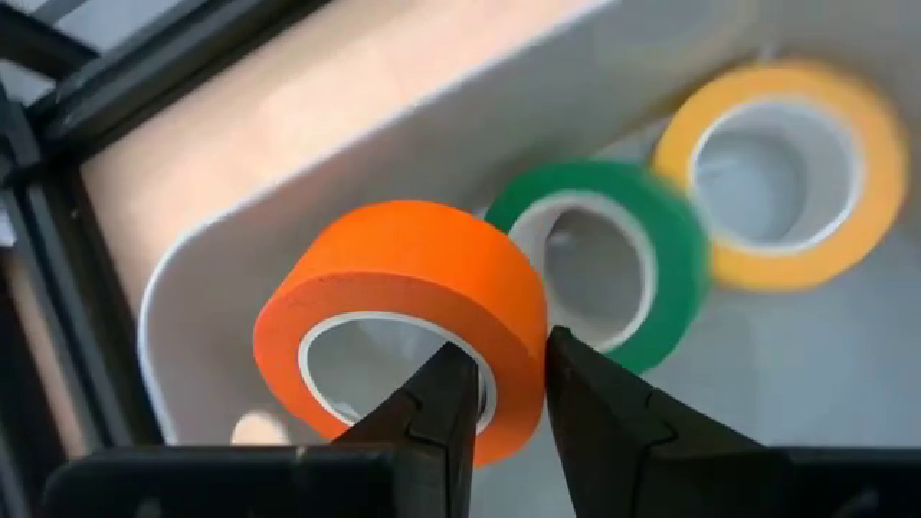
Is less or more of the green tape found on the photo's right half than on its left half?

more

If you're looking at the roll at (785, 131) in the image and want to look at the green tape next, which way do you shift your gaze, left or right?

left

To set a sponge in the opposite half of the image from the roll, should the robot put it in the left or right half?

left

